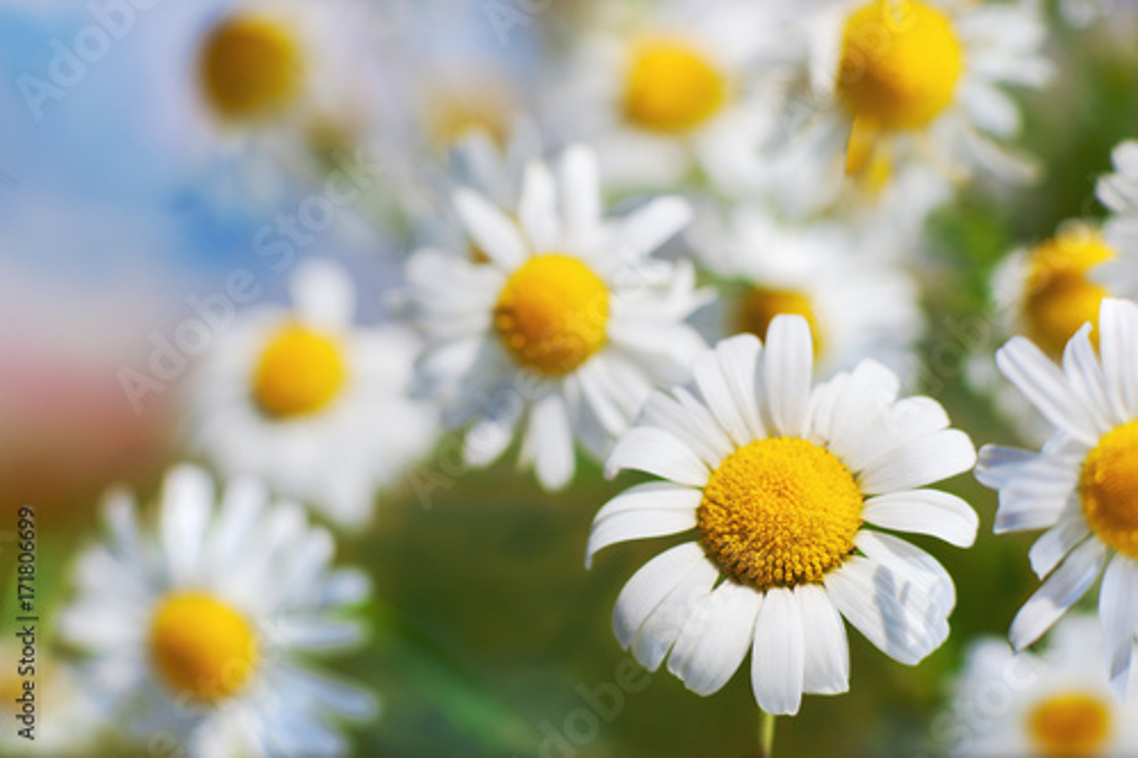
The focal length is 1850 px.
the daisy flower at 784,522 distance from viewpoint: 16.1cm
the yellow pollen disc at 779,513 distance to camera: 16.1cm
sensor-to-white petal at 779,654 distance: 15.8cm
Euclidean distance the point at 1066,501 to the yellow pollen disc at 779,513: 2.4cm
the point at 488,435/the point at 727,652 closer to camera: the point at 727,652
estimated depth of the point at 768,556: 16.2cm
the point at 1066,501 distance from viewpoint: 15.8cm
